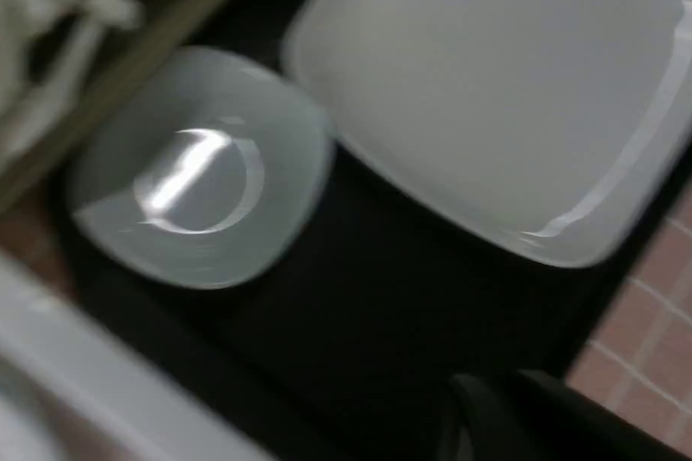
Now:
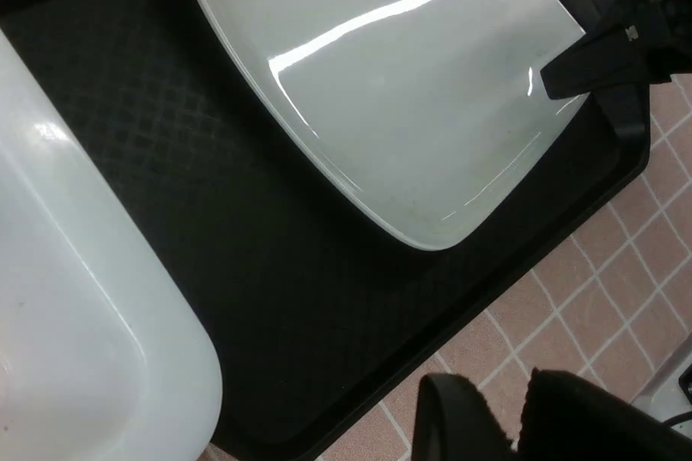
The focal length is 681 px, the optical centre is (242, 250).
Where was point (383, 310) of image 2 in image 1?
[531, 321]
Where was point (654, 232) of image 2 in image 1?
out of view
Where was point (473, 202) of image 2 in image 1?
[583, 172]
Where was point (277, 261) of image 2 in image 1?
[412, 319]
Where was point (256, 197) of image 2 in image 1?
[370, 269]
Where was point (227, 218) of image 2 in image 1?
[352, 301]
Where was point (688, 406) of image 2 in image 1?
out of view
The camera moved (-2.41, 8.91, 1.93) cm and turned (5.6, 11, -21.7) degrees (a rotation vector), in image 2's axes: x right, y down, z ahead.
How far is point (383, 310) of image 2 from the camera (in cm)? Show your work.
In image 1: (531, 321)
Lens distortion: small
With the camera's turn undone = (531, 321) rotated by (-5.6, -11, 21.7) degrees = (338, 457)
Parallax in y = 457 − 310 = 147 px
Pixels from centre = 457 − 250 = 207 px
Depth = (focal length × move down − pixels from centre × move ahead) ÷ parallax = (681 × 8.91 − 207 × 1.93) ÷ 147 = (6067.71 − 399.51) ÷ 147 = 5668.2 ÷ 147 = 38.6 cm
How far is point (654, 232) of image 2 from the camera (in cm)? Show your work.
In image 1: out of view, so can't triangulate
Depth by eye ≈ 50.1 cm
